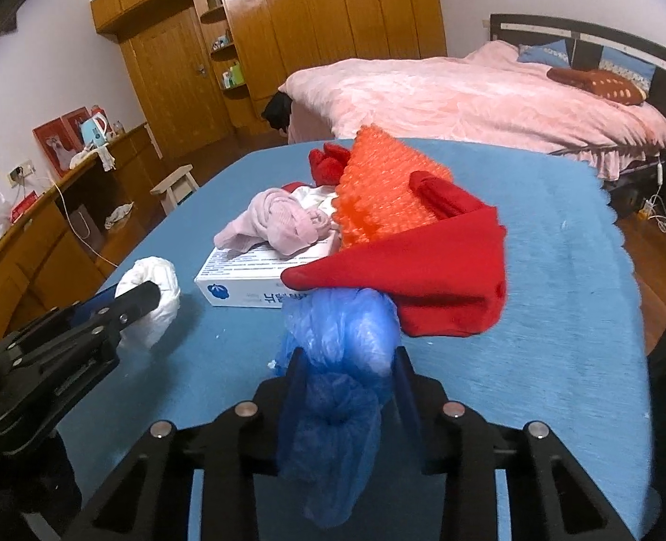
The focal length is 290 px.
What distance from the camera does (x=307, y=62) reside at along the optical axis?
2.35m

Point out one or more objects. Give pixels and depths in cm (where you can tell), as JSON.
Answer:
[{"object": "red felt cloth", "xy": [434, 273], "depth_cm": 13.6}, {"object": "scrunched blue plastic bag", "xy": [342, 354], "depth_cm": 12.0}, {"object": "orange bubbled mesh bag", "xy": [387, 193]}]

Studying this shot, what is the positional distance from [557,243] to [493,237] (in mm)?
110

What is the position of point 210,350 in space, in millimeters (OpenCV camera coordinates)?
(-89, 56, 190)

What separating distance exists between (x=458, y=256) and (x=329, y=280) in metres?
0.07

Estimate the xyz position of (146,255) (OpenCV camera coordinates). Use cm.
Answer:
(-25.0, -2.3, 32.8)

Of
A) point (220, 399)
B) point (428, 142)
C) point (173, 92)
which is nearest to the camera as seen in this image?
point (220, 399)

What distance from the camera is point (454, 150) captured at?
0.34 meters

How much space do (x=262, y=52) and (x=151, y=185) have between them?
1.70 metres

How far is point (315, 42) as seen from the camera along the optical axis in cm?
221.7

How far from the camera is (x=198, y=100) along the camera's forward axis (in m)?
2.66

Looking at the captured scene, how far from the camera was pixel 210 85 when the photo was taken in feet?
8.48

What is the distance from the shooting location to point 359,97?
545mm

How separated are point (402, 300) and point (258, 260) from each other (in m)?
0.11

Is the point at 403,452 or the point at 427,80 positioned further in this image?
the point at 427,80

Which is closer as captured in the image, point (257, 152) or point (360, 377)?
point (360, 377)

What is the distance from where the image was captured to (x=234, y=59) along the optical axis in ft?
7.47

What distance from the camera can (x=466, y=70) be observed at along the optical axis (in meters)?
1.00
